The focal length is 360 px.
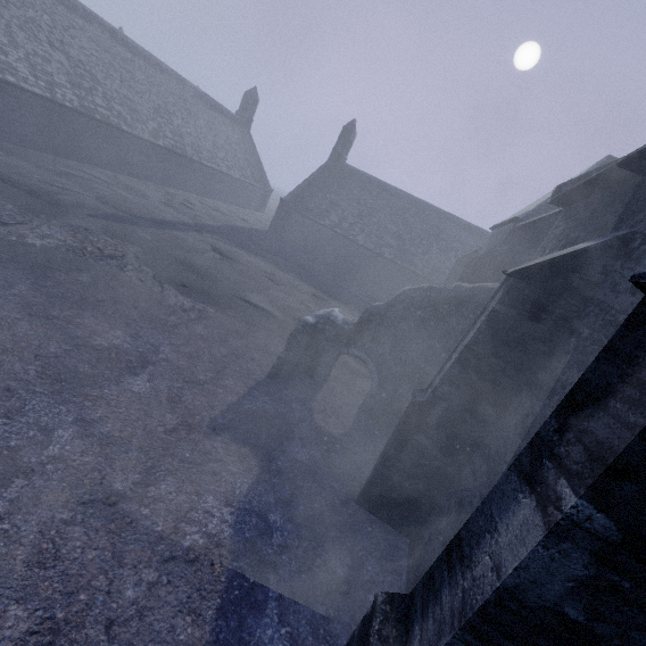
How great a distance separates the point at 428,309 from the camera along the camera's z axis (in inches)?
356

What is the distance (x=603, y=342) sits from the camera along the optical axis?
408cm

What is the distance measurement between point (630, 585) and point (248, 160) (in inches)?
1900

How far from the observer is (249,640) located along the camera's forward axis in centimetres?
395

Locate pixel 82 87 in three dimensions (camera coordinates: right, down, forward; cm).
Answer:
(-1508, -1476, 2284)

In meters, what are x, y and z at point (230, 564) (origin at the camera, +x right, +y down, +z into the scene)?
(-1.18, 3.09, 4.60)

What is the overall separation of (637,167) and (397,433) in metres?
5.37

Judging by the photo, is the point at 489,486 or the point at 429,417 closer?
the point at 489,486

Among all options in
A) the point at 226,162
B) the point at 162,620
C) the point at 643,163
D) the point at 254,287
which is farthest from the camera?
the point at 226,162

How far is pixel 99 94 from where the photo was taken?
2404 centimetres

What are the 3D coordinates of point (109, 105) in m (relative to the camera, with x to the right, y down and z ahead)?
(-14.42, -14.69, 24.63)

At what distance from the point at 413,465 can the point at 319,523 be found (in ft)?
6.02

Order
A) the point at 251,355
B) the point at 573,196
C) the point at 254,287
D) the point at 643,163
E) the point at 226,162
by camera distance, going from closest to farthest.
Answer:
the point at 643,163 → the point at 573,196 → the point at 251,355 → the point at 254,287 → the point at 226,162

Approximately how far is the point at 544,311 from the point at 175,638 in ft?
19.6

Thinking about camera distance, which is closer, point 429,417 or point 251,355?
point 429,417

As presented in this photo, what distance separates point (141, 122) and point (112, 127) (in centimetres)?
339

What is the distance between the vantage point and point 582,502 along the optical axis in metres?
1.47

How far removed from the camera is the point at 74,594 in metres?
3.62

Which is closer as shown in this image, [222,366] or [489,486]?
[489,486]

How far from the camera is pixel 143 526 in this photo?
454cm

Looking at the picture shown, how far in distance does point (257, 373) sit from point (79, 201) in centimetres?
1265

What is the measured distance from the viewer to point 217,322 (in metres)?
11.0

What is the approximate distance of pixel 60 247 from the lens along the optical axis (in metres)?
10.7
